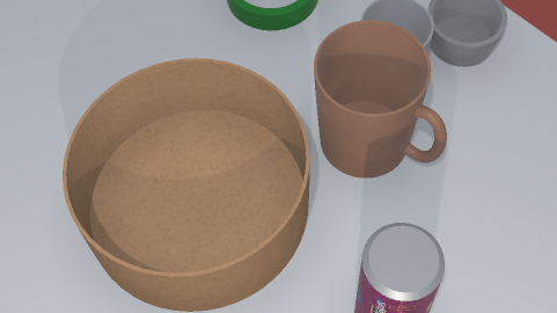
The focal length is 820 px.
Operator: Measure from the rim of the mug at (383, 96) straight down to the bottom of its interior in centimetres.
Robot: 11
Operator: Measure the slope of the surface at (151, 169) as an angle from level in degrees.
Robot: 0
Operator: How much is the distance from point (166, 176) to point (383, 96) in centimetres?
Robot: 20
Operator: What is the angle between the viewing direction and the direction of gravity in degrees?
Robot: 29
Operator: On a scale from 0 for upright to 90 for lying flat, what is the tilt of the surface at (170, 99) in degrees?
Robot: 1
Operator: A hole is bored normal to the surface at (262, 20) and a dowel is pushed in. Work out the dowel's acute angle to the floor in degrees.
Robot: 1
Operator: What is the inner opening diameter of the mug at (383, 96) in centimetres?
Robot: 9
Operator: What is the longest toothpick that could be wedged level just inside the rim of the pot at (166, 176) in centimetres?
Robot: 18
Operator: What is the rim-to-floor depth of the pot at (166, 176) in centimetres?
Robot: 7
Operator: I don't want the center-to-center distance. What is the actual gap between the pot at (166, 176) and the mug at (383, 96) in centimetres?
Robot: 2
